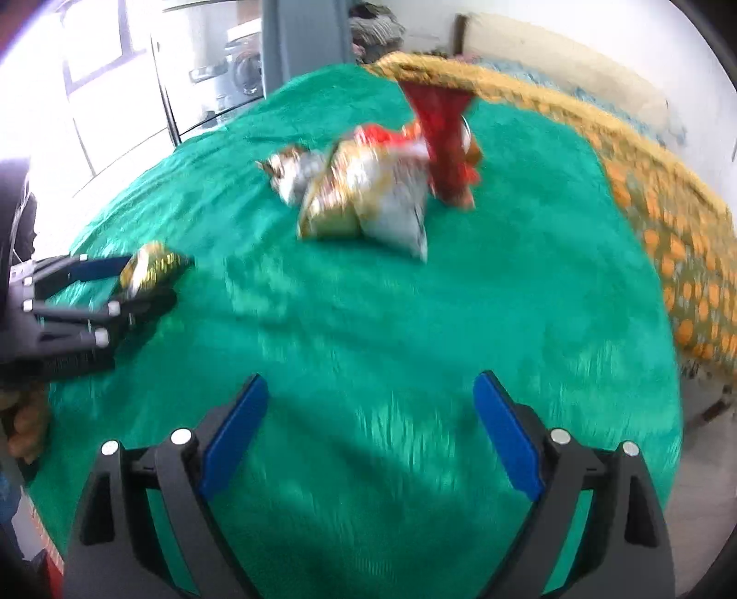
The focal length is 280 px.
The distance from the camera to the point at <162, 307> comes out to 0.14 m.
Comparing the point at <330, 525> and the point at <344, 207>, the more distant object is the point at <344, 207>.
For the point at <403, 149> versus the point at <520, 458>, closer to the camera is the point at <520, 458>.
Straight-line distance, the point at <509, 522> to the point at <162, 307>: 0.21 m.
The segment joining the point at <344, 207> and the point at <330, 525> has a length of 0.16 m.
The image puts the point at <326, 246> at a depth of 0.18 m.
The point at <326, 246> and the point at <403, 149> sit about 0.08 m from each other.
